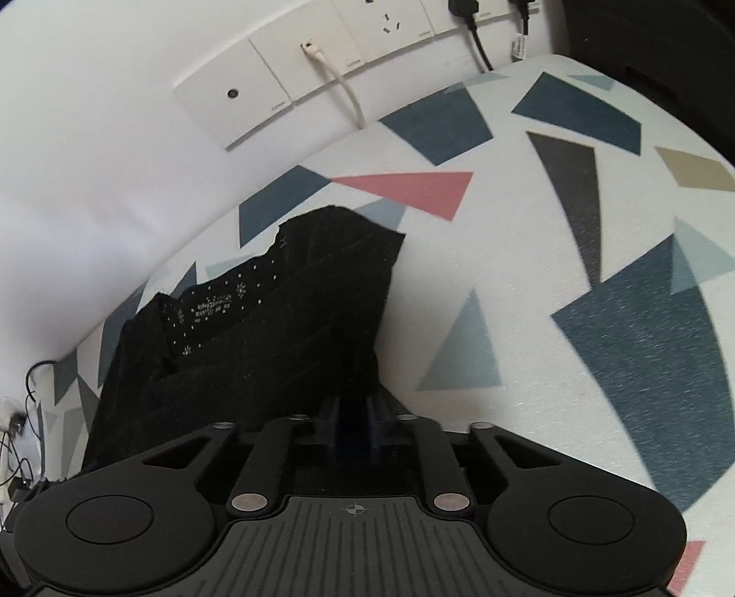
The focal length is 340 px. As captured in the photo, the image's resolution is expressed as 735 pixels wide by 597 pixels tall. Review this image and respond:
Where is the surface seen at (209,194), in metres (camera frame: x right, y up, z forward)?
(-0.155, 0.141, 0.343)

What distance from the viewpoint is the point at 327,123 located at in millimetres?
323

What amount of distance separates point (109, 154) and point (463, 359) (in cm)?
37.5

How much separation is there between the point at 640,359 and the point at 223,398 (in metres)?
0.245

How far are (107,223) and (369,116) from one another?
322 mm

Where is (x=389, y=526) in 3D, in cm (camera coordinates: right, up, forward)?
(0.7, -3.5, 5.1)

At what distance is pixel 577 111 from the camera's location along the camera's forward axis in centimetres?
21.8

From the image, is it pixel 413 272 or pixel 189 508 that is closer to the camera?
pixel 189 508

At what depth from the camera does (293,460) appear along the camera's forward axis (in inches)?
3.06

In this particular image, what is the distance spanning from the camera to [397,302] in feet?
0.706

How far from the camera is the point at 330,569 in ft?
0.134

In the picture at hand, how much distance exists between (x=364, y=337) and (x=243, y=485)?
0.444 ft

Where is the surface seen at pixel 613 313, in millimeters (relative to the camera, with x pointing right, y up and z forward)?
(148, 4, 150)

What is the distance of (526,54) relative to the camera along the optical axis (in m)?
0.281

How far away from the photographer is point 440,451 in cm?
7.5

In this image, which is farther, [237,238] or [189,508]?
[237,238]

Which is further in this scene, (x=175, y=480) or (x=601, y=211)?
(x=601, y=211)

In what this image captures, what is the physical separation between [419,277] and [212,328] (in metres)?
0.171

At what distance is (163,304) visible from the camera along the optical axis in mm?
326

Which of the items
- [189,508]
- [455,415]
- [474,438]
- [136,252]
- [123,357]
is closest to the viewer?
[189,508]

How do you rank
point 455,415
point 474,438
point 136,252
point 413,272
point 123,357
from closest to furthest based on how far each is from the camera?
point 474,438
point 455,415
point 413,272
point 123,357
point 136,252

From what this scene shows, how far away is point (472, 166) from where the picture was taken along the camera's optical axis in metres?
0.239

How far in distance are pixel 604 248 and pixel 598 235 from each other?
1.0 cm
